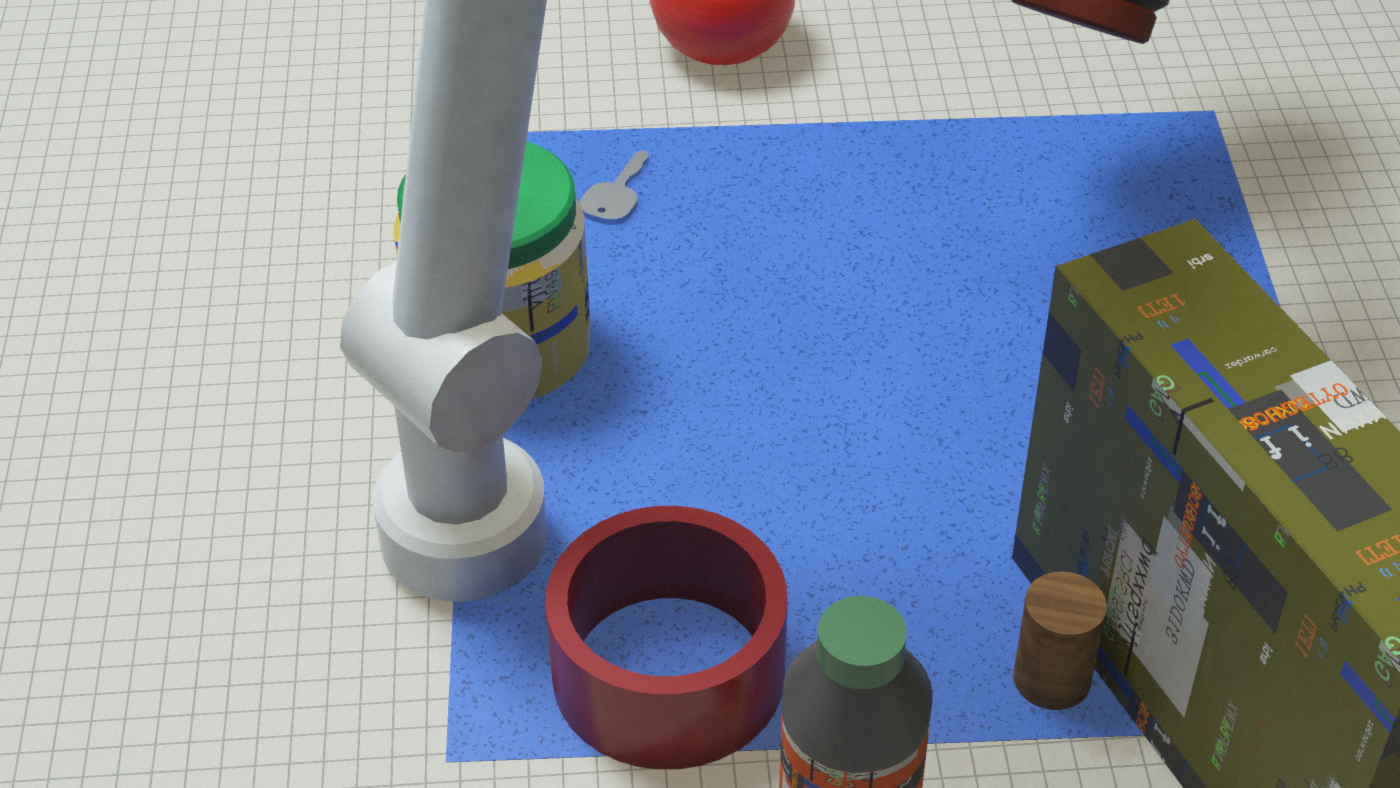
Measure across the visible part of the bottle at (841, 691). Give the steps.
Physical span ≈ 5.1 cm
Edge pixels: (783, 690), (931, 695)
Apparent span = √((931 − 783)² + (695 − 690)²) = 148 px
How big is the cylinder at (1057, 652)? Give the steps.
Physical span ≈ 5.5 cm
Edge pixels: (1049, 708), (1070, 572)
Apparent span = √((1070 − 1049)² + (708 − 572)²) = 138 px
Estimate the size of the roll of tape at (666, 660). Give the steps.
Physical span ≈ 10.3 cm
Edge pixels: (666, 506), (666, 769)
Apparent span = 769 − 506 = 263 px
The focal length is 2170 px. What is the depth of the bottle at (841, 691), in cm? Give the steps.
Depth = focal length × physical span / apparent span = 2170 × 5.1 / 148 = 74.8 cm
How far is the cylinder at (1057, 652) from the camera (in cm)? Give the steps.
Depth = focal length × physical span / apparent span = 2170 × 5.5 / 138 = 86.5 cm
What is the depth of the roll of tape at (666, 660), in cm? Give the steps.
Depth = focal length × physical span / apparent span = 2170 × 10.3 / 263 = 85.0 cm
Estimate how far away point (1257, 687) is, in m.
0.744
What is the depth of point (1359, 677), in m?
0.682
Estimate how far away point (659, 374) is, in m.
0.978
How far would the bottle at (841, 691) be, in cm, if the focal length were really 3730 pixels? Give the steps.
Depth = focal length × physical span / apparent span = 3730 × 5.1 / 148 = 128.5 cm
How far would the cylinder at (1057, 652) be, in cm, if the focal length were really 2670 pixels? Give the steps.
Depth = focal length × physical span / apparent span = 2670 × 5.5 / 138 = 106.4 cm
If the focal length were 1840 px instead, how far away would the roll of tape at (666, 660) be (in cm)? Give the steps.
Depth = focal length × physical span / apparent span = 1840 × 10.3 / 263 = 72.1 cm
